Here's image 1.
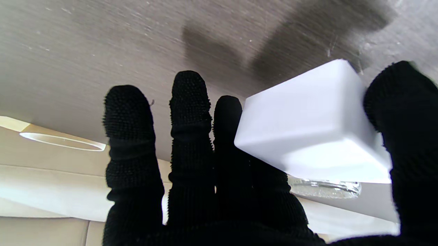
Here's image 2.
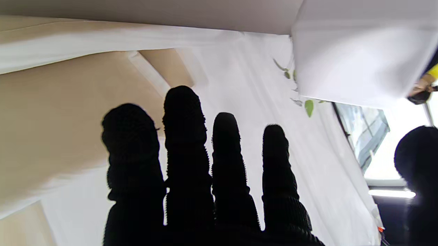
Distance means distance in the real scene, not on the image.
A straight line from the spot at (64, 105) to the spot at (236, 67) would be 18 in long.
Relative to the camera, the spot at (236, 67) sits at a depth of 24 in.
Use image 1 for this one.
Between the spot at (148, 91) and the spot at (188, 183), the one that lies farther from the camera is the spot at (148, 91).
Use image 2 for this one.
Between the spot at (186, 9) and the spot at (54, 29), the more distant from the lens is the spot at (186, 9).
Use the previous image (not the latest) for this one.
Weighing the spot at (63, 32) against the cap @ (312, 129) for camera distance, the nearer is the cap @ (312, 129).
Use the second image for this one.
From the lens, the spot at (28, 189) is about 11 in away.
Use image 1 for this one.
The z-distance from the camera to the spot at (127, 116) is 3 in.
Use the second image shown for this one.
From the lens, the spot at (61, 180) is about 12 in away.
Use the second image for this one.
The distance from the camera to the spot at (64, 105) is 13 in.
